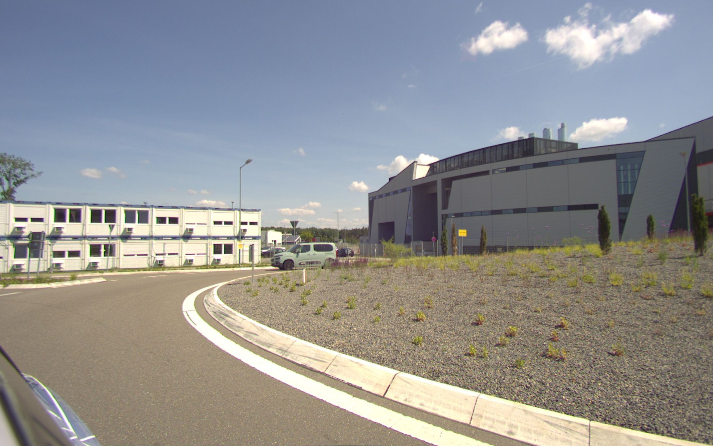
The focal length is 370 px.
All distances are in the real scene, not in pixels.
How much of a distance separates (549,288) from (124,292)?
461 inches

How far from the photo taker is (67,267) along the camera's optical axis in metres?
30.3

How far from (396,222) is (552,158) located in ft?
114

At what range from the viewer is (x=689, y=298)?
5.15 meters

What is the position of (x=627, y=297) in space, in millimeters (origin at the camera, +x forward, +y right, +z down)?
(5566, 4160, 1104)

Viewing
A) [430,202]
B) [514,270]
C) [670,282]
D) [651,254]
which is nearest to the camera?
[670,282]

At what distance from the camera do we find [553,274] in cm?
711

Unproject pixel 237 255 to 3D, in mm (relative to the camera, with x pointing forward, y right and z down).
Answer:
(36655, -11185, 3197)

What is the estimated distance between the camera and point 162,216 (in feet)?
111

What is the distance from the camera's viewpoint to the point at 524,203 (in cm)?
5294

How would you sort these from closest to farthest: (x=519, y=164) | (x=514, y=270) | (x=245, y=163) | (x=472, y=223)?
(x=514, y=270) < (x=245, y=163) < (x=519, y=164) < (x=472, y=223)

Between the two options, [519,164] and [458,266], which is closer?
[458,266]

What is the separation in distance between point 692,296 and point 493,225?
176ft

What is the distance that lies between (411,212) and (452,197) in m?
12.1

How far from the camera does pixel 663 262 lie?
7477 mm

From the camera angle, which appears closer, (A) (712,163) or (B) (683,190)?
(B) (683,190)

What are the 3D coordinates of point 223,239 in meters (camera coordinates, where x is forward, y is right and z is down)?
(36.06, -12.41, 1.72)

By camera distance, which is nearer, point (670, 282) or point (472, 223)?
point (670, 282)

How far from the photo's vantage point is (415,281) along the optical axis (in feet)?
26.4

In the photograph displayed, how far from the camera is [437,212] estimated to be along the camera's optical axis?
7483 centimetres

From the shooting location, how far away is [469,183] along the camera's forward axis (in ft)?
195

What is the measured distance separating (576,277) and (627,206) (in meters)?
49.5

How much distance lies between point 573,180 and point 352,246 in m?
34.8
